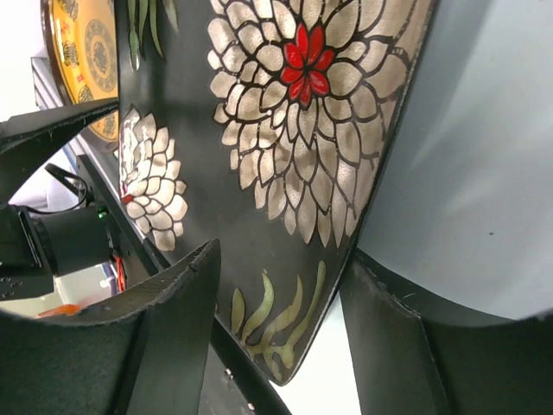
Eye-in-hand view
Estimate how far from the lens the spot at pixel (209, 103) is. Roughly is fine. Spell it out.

Eighteen centimetres.

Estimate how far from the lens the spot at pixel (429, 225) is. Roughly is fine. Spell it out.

Twelve centimetres.

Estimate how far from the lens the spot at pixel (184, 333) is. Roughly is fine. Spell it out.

Ten centimetres.

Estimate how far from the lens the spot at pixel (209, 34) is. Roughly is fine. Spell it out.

Seventeen centimetres.

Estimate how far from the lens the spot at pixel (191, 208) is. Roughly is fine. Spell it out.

Twenty-one centimetres.

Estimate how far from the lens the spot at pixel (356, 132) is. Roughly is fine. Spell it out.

Twelve centimetres.

